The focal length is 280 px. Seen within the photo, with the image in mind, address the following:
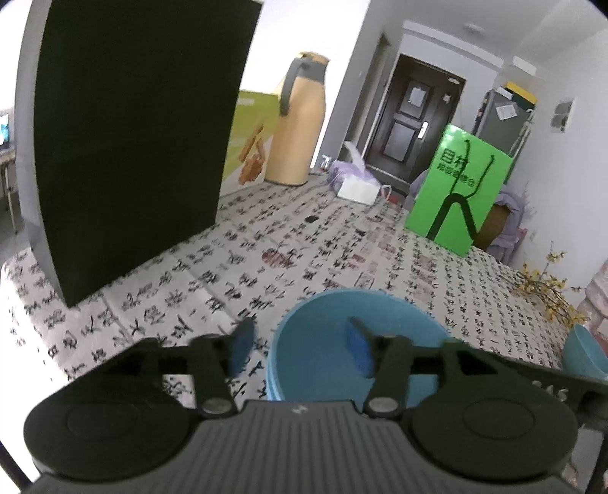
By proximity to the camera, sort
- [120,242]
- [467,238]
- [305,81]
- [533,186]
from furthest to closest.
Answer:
[533,186]
[467,238]
[305,81]
[120,242]

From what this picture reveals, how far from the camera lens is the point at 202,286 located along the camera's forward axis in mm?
326

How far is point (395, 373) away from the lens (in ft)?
0.243

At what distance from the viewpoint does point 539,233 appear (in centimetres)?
157.0

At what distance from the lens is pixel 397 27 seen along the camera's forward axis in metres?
3.188

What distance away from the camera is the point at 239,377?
24.2 centimetres

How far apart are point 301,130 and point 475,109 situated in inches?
190.79

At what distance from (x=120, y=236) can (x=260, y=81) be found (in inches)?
129.81

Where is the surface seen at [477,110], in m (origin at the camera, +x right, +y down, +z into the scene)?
(3.018, -2.450, 3.723)

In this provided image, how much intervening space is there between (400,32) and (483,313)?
5.033 meters

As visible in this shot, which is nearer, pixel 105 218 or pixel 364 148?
pixel 105 218

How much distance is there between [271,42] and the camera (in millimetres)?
2603

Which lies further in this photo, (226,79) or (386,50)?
(386,50)

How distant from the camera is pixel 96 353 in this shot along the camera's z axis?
205 millimetres

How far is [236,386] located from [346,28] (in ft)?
10.538

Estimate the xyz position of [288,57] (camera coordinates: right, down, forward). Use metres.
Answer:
(-0.144, -2.180, 2.620)

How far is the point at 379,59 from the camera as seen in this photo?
3.442m

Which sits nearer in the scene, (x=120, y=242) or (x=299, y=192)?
(x=120, y=242)

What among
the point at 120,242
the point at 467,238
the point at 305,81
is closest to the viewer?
the point at 120,242

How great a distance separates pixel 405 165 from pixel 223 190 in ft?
16.124

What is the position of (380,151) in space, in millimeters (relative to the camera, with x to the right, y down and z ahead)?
(1464, -1866, 4852)

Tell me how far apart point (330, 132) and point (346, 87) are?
0.570 metres

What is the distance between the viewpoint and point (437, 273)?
0.535m
